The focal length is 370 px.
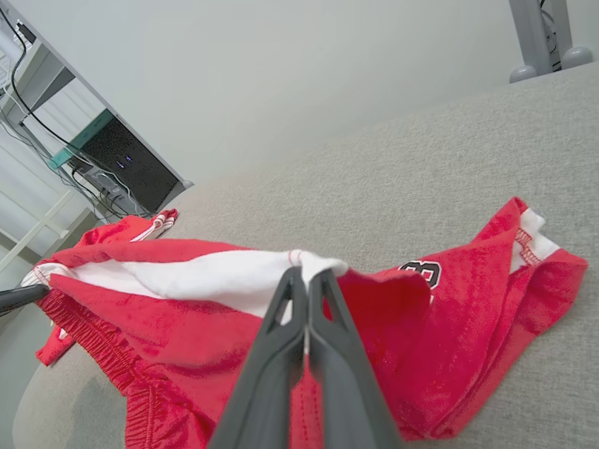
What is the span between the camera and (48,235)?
6.549 feet

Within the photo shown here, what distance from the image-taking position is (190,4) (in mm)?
691

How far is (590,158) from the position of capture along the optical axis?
0.232m

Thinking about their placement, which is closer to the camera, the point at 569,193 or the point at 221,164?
the point at 569,193

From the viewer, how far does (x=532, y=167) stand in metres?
0.253

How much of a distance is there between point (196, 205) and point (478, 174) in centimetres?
43.6

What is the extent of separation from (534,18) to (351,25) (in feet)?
0.917

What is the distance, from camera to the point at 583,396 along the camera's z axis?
14.7 cm

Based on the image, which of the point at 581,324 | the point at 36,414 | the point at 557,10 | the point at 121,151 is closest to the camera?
the point at 581,324

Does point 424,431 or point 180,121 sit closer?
point 424,431

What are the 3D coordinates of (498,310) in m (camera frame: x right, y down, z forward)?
(0.092, 0.040, 0.169)

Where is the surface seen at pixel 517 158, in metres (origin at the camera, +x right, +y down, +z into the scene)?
(0.163, -0.050, 0.269)

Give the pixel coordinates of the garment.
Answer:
(199, 348)

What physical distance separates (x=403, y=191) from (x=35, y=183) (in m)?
2.254

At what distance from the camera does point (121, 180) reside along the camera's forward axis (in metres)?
1.523

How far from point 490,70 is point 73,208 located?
220.1 centimetres

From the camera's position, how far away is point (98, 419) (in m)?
0.325

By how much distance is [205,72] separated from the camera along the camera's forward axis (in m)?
0.809
